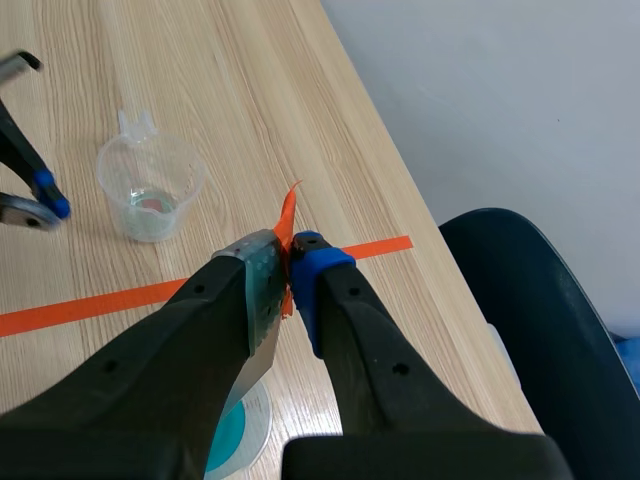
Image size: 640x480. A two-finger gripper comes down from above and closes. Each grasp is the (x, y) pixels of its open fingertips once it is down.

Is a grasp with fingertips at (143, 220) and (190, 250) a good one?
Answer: No

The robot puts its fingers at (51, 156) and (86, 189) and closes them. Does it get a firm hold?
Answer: No

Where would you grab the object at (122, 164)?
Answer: [[168, 195], [212, 225]]

